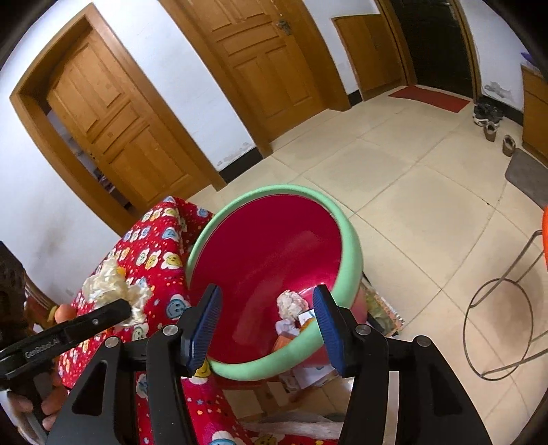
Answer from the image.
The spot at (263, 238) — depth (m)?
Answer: Around 0.350 m.
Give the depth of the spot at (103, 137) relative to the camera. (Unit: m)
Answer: I'd say 1.208 m.
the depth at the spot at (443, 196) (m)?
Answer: I'd estimate 0.677 m.
